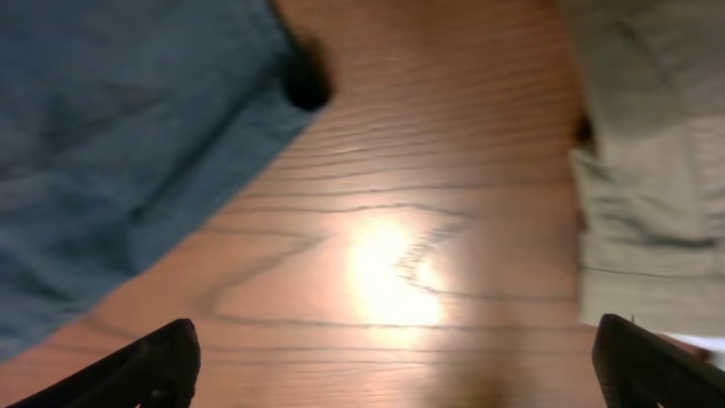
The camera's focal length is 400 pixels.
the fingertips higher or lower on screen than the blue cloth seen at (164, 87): lower
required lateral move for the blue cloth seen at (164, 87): left
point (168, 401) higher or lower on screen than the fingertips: lower
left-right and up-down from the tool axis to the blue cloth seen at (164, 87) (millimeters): left: 124; up: 38
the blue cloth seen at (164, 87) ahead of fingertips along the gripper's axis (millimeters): 149
